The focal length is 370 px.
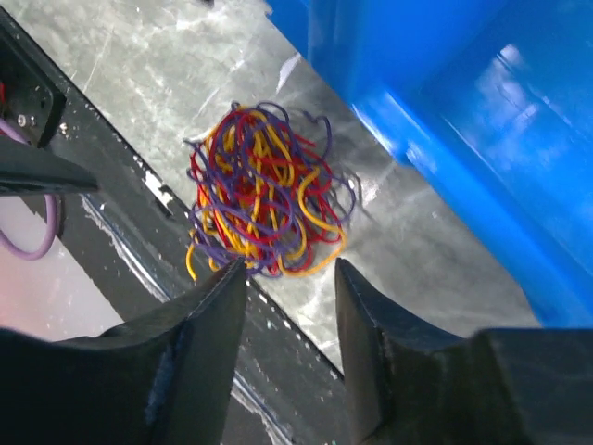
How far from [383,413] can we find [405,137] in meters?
0.095

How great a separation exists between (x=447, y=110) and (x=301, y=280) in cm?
12.3

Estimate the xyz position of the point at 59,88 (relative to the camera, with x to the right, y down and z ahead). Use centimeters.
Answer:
(-19.9, -10.7, 29.3)

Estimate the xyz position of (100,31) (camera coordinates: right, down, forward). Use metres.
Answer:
(-0.150, -0.140, 0.265)

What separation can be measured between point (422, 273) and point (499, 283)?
36mm

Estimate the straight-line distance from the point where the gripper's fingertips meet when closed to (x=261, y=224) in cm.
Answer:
3.7

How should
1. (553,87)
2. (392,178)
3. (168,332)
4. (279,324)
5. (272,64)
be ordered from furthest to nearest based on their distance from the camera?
(279,324) > (272,64) > (392,178) > (553,87) > (168,332)

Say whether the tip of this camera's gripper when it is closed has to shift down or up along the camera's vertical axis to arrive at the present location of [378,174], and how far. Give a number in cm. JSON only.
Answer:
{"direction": "up", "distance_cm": 4.3}

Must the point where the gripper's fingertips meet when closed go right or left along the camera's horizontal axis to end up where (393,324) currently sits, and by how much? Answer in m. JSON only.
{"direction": "right", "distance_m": 0.025}

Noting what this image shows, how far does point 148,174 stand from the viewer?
26.4 centimetres

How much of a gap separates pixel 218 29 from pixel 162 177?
4.17 inches

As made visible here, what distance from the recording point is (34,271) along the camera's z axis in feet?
1.129

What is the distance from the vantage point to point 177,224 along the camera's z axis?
0.259 metres

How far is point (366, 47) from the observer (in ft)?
0.353

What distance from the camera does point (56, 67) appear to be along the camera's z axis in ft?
0.958

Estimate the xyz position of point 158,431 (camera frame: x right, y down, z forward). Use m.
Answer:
(-0.027, 0.040, 0.068)

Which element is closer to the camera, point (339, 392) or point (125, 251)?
point (339, 392)

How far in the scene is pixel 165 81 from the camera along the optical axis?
0.245m

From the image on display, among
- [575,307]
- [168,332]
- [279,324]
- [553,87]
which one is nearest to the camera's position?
[168,332]

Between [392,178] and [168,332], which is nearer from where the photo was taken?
[168,332]

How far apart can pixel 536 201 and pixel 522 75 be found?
0.055m

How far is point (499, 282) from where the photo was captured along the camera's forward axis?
0.570 ft

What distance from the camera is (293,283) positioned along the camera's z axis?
0.735ft

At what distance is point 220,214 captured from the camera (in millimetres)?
180

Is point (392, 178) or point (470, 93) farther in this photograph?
point (392, 178)

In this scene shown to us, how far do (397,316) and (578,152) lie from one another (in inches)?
4.93

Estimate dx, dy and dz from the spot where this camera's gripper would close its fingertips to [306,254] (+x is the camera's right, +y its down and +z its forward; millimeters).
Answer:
(7, 1, 65)
